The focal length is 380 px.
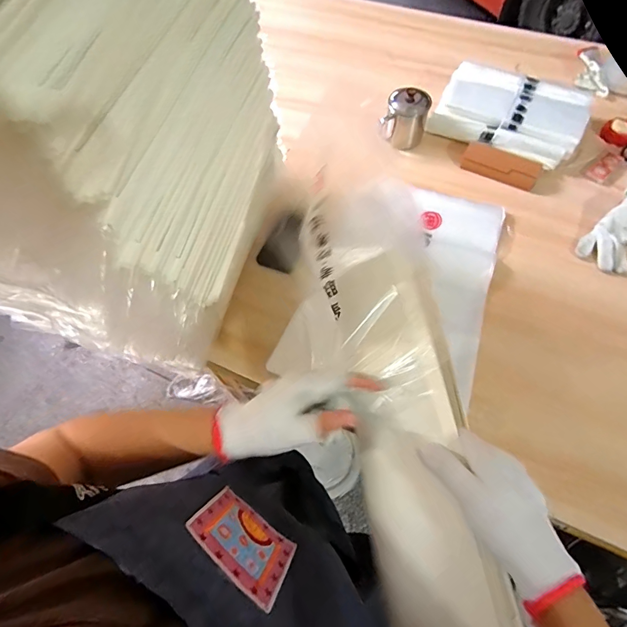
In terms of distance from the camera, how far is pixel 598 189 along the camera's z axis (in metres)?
0.768

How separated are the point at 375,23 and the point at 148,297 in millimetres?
1072

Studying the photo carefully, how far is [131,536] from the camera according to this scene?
23.5 centimetres

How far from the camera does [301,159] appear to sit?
821mm

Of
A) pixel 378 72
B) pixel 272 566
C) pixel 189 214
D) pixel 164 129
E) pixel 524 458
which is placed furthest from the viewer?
pixel 378 72

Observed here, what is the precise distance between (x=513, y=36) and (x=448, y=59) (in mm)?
178

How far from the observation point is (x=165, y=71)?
34.9cm

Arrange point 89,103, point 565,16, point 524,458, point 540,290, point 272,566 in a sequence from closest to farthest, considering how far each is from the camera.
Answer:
point 89,103 → point 272,566 → point 524,458 → point 540,290 → point 565,16

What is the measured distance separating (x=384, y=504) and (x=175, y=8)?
0.501 m

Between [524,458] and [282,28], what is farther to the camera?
[282,28]

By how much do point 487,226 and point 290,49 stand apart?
0.713 meters

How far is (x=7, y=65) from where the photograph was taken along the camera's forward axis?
0.213m

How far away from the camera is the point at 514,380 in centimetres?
62.3

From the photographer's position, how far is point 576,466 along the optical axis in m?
0.545

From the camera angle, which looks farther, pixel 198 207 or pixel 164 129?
pixel 198 207

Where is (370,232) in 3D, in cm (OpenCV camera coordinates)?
(6.7, -9.6, 45.1)

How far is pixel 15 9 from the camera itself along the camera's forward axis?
0.672 ft

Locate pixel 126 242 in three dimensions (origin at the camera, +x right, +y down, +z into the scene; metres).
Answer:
(-0.174, -0.066, 0.353)

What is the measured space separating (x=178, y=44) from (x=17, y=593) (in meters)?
0.427

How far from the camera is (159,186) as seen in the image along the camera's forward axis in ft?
1.250

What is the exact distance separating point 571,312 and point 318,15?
99.8 cm

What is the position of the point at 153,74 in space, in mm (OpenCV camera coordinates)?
(-141, -211, 336)

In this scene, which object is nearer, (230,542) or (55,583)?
(55,583)
